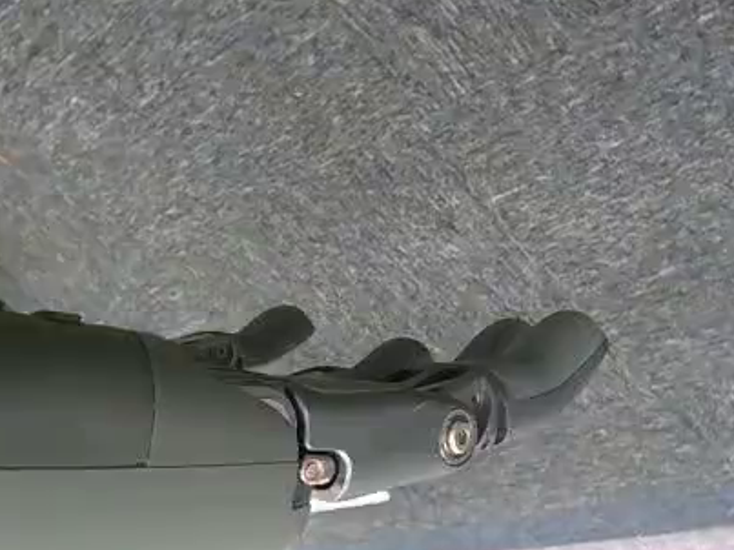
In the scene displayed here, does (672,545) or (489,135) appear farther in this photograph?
(672,545)

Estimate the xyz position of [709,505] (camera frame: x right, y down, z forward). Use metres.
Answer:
(0.442, 0.297, 1.008)

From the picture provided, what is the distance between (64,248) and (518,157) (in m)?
0.602

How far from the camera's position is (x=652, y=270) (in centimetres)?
77.4

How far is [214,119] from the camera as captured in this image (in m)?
0.798

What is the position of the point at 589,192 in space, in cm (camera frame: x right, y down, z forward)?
(20.9, -7.8, 73.3)

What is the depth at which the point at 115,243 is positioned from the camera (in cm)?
97.7

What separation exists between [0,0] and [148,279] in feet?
1.218

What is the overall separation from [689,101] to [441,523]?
785 millimetres

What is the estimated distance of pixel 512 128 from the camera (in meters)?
0.709

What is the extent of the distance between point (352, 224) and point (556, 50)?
0.965ft

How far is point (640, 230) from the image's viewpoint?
74.5 cm

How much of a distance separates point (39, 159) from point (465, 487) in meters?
0.709

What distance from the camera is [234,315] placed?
1.009 metres

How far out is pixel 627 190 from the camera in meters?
0.720

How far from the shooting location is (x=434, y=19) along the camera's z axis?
65.7cm

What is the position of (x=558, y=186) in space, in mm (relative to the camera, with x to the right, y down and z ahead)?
(181, -84, 739)

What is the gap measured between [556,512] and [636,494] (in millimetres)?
127

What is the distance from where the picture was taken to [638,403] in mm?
913

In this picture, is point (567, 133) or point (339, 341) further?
point (339, 341)
